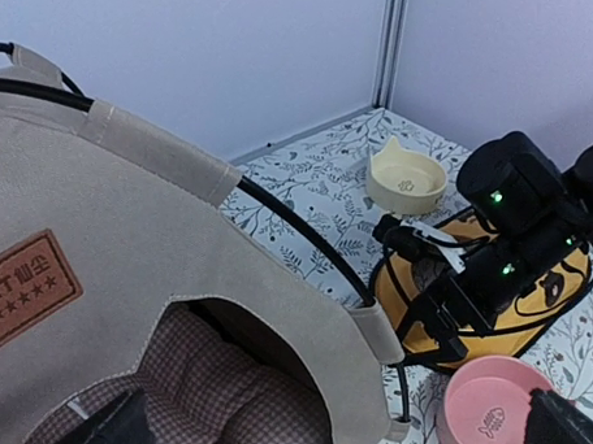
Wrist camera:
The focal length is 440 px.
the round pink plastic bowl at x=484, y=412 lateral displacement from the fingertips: Right: 0.146 m
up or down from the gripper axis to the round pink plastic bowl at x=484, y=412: Down
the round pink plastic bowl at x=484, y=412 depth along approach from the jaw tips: 0.199 m
